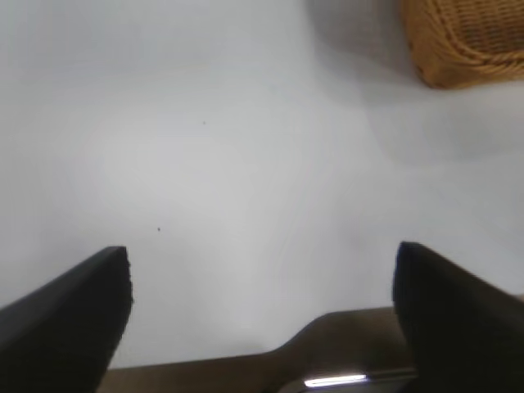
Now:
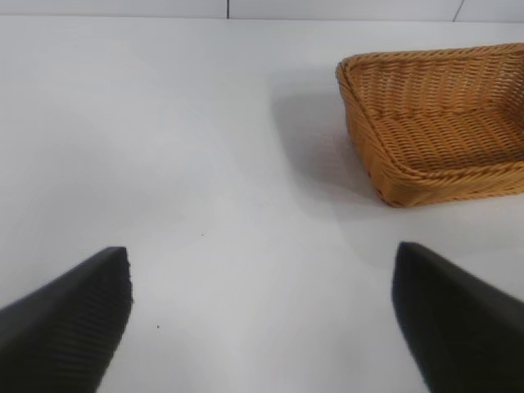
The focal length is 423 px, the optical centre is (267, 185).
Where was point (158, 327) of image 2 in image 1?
[159, 229]
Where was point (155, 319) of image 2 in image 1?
[155, 219]
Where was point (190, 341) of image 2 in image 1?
[194, 243]
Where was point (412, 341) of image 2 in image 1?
on the gripper
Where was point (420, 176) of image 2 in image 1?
[481, 60]
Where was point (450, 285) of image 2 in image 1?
on the gripper
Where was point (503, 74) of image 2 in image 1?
out of view
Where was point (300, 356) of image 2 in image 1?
[313, 262]
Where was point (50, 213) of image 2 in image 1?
[23, 90]
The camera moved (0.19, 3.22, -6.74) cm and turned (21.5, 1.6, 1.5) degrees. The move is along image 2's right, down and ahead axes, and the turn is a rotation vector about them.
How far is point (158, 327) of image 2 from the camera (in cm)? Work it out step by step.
In image 1: (159, 229)
Lens distortion: small
Corrected for the turn = (159, 229) rotated by (-21.5, -1.6, -1.5) degrees = (136, 409)
Shift in y = 409 − 327 = 82 px
Pixels from centre = 409 − 185 = 224 px
Depth = (focal length × move down − pixels from centre × move ahead) ÷ shift = (423 × 3.22 − 224 × (-6.74)) ÷ 82 = (1362.06 − (-1509.76)) ÷ 82 = 2871.82 ÷ 82 = 35.0 cm
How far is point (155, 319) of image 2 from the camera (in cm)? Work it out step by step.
In image 1: (155, 219)
Lens distortion: small
Corrected for the turn = (155, 219) rotated by (-21.5, -1.6, -1.5) degrees = (132, 397)
Shift in y = 397 − 319 = 78 px
Pixels from centre = 397 − 185 = 212 px
Depth = (focal length × move down − pixels from centre × move ahead) ÷ shift = (423 × 3.22 − 212 × (-6.74)) ÷ 78 = (1362.06 − (-1428.88)) ÷ 78 = 2790.94 ÷ 78 = 35.8 cm
